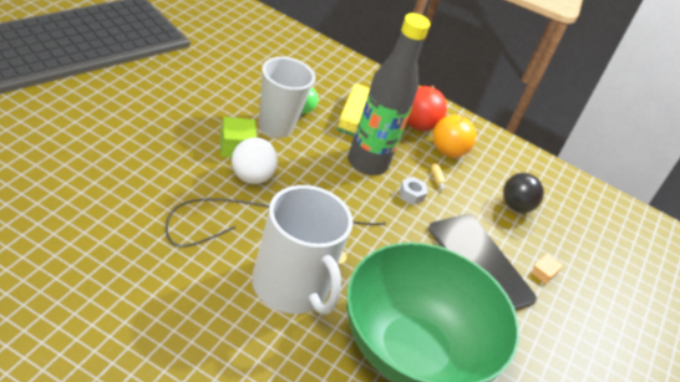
Operator: Looking at this photo, what's the depth of the nut at [412, 191]? No need to be exact. Say it as you would aloud.
Robot: Forty-three inches.
Operator: Where along the depth axis is the bowl at [431, 319], counting from the camera? No need to be exact. Say it as you would aloud.
Robot: Thirty-eight inches.
Operator: Distance between the mug at [298, 264] and the bottle at [389, 102] please
No need to be exact. Say it as you would aloud.
Robot: Eleven inches.
